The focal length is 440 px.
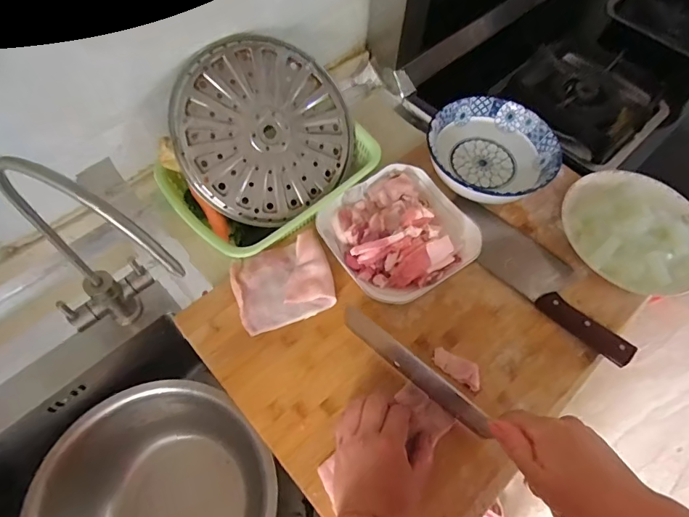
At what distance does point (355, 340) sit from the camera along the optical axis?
536 millimetres

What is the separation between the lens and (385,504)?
1.334 ft

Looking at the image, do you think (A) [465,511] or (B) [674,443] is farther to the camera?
(B) [674,443]

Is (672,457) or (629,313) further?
(672,457)

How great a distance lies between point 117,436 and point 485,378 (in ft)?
1.640

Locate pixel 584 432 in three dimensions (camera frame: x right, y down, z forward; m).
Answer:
(0.199, 0.144, 0.363)

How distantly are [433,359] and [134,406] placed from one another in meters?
0.418

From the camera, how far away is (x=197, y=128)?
554 mm

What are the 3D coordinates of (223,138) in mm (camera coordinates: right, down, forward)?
(-157, -156, 569)

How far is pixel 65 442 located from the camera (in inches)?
22.07

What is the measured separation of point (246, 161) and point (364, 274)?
217 mm

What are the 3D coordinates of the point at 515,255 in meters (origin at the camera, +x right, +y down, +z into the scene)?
(0.242, -0.004, 0.621)

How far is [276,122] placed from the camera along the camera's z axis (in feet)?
1.954

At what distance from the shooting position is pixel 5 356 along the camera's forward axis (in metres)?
0.593

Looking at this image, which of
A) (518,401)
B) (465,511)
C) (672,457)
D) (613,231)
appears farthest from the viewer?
(672,457)

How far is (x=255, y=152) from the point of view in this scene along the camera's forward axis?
586 millimetres

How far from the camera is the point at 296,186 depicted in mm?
612

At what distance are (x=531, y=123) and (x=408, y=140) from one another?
0.188 metres

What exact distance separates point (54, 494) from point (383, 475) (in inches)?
16.75

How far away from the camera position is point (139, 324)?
571mm

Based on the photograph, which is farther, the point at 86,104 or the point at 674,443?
the point at 674,443

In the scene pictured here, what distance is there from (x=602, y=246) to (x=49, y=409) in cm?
72.0

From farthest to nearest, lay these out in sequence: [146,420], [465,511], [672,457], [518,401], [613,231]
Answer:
1. [672,457]
2. [146,420]
3. [613,231]
4. [518,401]
5. [465,511]
